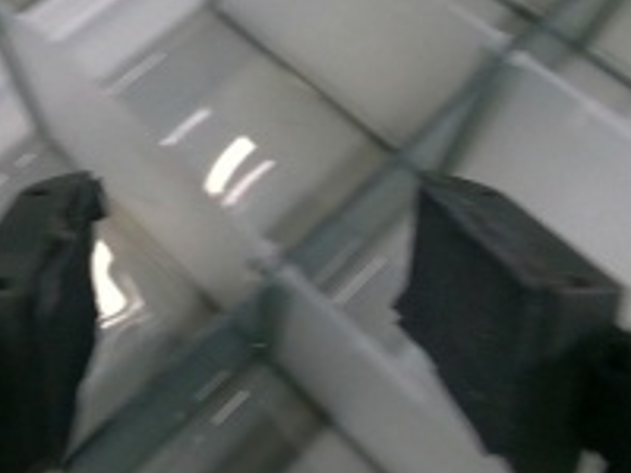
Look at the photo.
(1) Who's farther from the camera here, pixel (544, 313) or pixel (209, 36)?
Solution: pixel (209, 36)
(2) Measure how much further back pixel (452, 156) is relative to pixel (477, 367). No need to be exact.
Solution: 5 centimeters
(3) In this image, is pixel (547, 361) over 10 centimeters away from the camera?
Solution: no
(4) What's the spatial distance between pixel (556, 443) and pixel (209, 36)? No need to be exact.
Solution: 11 centimeters
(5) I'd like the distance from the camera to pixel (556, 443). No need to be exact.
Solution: 7 centimeters
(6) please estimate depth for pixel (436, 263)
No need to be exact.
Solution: 9 centimeters
